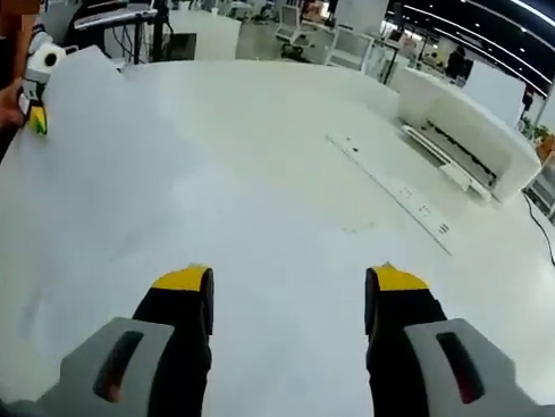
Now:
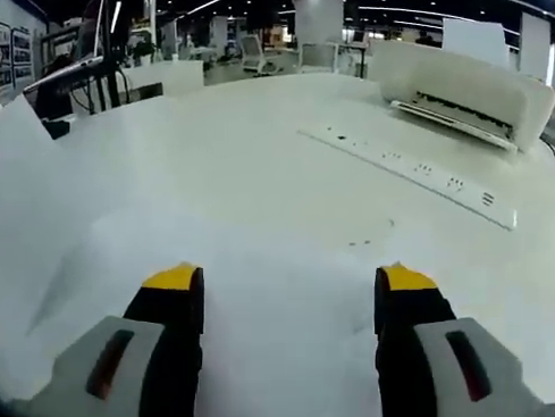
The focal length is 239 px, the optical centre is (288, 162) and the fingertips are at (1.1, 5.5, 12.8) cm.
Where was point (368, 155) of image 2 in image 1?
[369, 168]
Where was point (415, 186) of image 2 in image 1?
[395, 204]
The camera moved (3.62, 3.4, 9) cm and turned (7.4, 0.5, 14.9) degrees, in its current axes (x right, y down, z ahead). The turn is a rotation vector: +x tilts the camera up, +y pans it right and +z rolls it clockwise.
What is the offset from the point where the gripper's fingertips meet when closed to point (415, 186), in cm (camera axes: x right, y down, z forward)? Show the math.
In image 1: (395, 204)
Lens distortion: significant, but it mostly cancels in the depth
Corrected for the turn = (395, 204) rotated by (-7.4, -0.5, -14.9) degrees = (406, 206)
Parallax in y = 206 - 186 = 20 px
Pixels from centre = 206 - 162 = 44 px
Depth = (focal length * move down - pixels from centre * move ahead) / parallax = (239 * 3.4 - 44 * 9) / 20 = (812.6 - 396) / 20 = 416.6 / 20 = 20.8 cm
Right of the camera ~ 12.4 cm
Down from the camera ~ 2.4 cm
From the fingertips = (right, down, depth) - fingertips = (12.4, 2.4, 20.8) - (1.1, 5.5, 12.8) = (11.3, -3.1, 8.0) cm
Is that point where the fingertips would close? no
